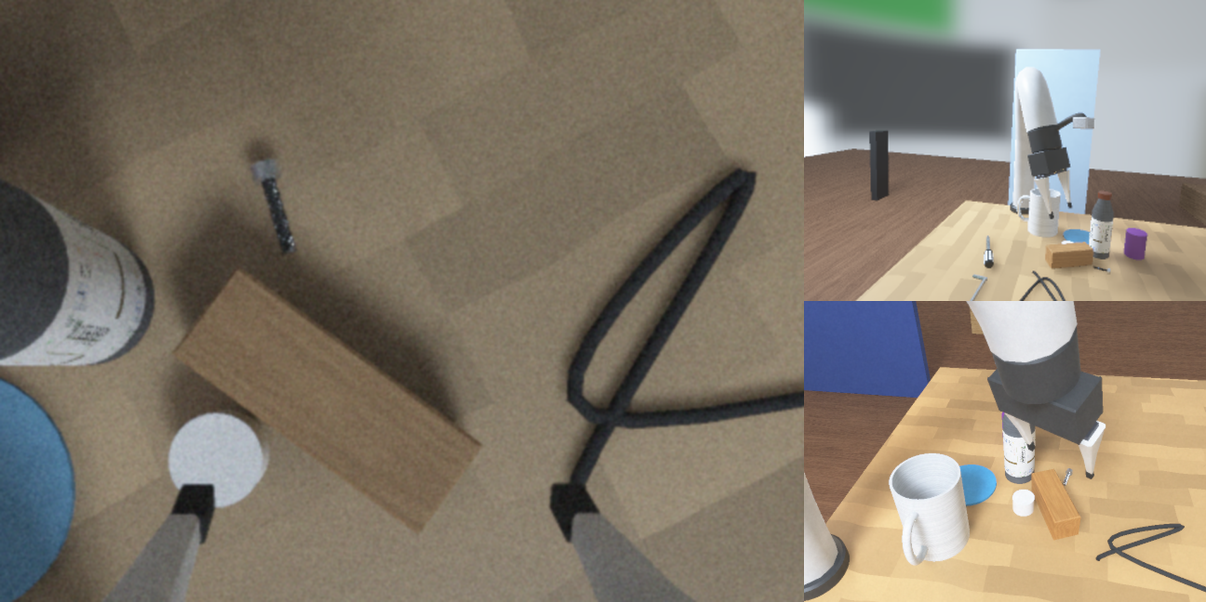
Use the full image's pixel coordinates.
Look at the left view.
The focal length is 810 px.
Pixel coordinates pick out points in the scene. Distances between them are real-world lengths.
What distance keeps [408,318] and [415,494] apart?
71mm

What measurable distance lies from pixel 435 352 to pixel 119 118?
0.149m

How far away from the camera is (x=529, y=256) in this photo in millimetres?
310

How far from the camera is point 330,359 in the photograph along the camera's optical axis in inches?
10.40

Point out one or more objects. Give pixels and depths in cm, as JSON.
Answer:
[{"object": "cap", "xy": [220, 454], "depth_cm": 27.4}, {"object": "bolt", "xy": [275, 205], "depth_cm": 29.8}, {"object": "block", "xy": [326, 401], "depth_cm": 26.3}]

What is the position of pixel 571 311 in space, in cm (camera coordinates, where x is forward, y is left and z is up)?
(31.0, -6.3, -0.4)

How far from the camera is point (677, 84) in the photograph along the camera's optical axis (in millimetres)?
319

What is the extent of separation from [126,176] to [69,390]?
8.3cm

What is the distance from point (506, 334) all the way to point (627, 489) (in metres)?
0.073

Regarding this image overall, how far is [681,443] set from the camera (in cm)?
30.8

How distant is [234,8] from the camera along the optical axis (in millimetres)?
311

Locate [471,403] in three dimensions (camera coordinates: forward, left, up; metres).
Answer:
(0.304, -0.026, -0.039)

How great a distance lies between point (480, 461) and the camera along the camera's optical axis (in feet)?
0.994

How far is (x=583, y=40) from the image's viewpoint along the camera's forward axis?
1.045ft

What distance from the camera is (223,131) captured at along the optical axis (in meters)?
0.307
